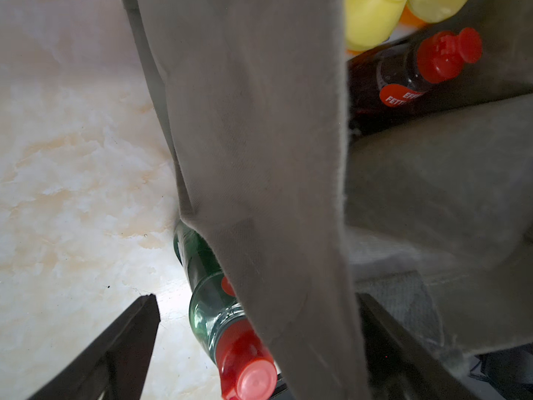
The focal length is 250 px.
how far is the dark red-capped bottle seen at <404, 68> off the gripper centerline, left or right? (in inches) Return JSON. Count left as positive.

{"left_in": -4.6}

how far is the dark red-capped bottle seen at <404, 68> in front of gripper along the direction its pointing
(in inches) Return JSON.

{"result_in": 5.4}

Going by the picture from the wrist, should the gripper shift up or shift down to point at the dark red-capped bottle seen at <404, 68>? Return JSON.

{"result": "up"}

